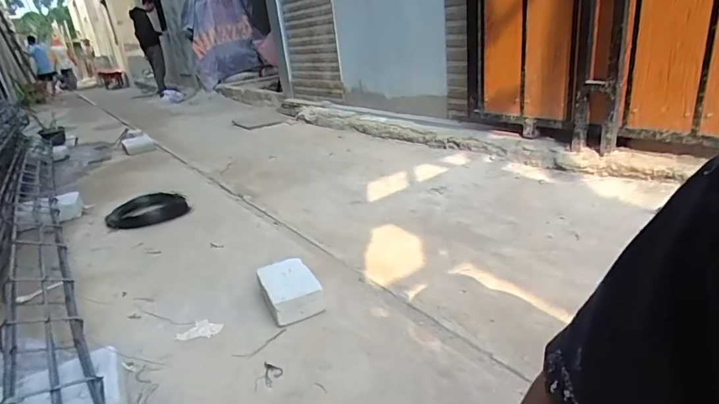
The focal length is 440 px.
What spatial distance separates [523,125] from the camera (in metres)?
1.830

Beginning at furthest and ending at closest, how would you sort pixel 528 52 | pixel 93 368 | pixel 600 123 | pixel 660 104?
1. pixel 528 52
2. pixel 600 123
3. pixel 660 104
4. pixel 93 368

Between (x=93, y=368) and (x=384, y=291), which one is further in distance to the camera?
(x=384, y=291)

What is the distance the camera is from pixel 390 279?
3.839 ft

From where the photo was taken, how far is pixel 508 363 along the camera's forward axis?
2.723 ft

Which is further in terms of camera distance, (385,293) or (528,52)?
(528,52)

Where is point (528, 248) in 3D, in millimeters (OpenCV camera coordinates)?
(468, 129, 1210)

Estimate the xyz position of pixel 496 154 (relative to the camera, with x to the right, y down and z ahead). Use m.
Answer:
(0.586, -0.204, 1.861)

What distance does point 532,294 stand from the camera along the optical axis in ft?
3.327

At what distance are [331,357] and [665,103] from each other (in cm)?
129.9

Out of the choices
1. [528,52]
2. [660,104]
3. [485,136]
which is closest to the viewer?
[660,104]

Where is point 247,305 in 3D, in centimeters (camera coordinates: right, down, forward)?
(-28.4, 26.4, 111.1)

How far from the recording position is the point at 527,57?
5.732ft

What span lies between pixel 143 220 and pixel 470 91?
151.2 cm

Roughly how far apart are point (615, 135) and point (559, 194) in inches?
11.91

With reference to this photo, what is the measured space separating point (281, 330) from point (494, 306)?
489 millimetres

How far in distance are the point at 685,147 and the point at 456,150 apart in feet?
2.829

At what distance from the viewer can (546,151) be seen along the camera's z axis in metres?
1.721

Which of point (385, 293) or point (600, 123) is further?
point (600, 123)

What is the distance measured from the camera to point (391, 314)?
3.325 feet

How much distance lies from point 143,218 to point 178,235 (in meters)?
0.255

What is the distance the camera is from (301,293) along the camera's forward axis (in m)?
1.030

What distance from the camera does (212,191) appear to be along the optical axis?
2.007 meters
